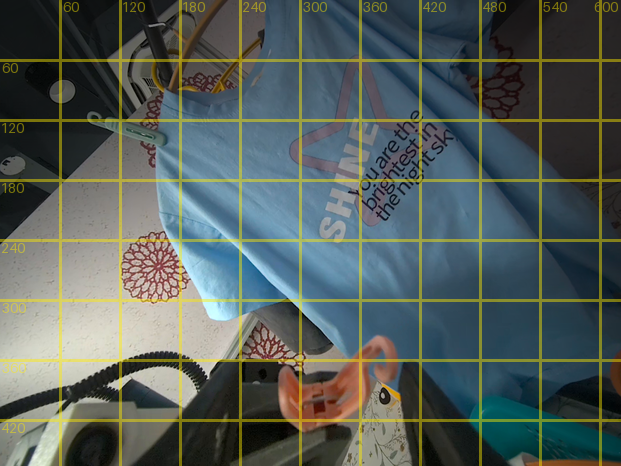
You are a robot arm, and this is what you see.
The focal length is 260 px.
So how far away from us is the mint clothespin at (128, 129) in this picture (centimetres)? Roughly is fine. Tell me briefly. About 29 cm from the camera.
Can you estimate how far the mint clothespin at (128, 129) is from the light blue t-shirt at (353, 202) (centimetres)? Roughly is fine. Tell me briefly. Around 26 cm, point to point.
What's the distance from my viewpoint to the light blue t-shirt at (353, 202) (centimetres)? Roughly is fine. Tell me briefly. Close to 32 cm.
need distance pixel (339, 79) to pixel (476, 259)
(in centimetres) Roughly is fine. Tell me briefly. Roughly 27 cm in a straight line.
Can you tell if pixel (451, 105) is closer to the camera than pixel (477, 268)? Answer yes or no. yes
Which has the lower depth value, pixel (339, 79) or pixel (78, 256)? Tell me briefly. Looks like pixel (339, 79).
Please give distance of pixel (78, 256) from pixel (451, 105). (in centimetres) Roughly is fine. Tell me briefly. About 82 cm.
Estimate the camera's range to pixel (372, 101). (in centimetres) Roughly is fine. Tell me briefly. About 30 cm from the camera.
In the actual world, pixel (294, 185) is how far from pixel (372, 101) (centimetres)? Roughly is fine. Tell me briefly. That's roughly 13 cm.
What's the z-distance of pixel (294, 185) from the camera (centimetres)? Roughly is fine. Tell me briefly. Somewhere near 31 cm.
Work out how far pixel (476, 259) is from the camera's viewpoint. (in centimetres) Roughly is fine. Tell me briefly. 33 cm, roughly.
